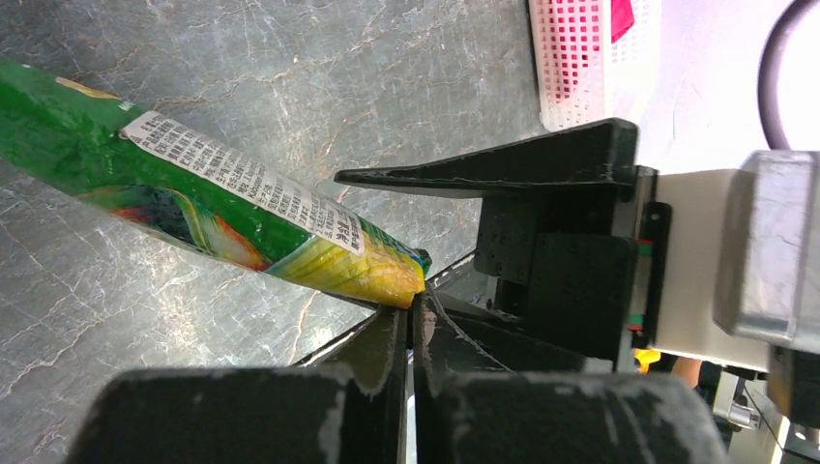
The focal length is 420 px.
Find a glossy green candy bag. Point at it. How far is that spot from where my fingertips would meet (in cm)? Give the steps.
Where the fingertips would meet: at (411, 285), depth ~ 14.9 cm
Glossy green candy bag: at (106, 150), depth ~ 9.6 cm
Forward = object depth - fingertip depth = 9.6 - 14.9 = -5.3 cm
Right of the fingertips ~ -7.0 cm
Down from the fingertips ~ -3.8 cm
Distance = sqrt(forward**2 + right**2 + down**2) = sqrt((-5.3)**2 + (-7.0)**2 + (-3.8)**2) = 9.6 cm
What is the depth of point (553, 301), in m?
0.16
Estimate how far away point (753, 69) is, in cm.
63.5
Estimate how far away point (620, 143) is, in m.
0.13
